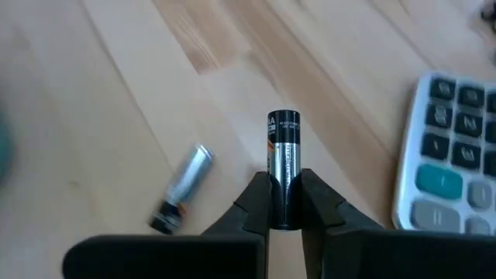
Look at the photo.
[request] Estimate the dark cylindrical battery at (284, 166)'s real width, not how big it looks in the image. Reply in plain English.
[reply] The breadth of the dark cylindrical battery at (284, 166) is about 0.012 m.
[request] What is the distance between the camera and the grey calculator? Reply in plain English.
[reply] The grey calculator sits 0.144 m from the camera.
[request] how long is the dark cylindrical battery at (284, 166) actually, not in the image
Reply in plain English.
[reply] The physical length of the dark cylindrical battery at (284, 166) comes to roughly 0.044 m.
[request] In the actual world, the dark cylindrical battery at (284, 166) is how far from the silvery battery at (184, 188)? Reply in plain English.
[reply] The dark cylindrical battery at (284, 166) and the silvery battery at (184, 188) are 0.068 m apart.
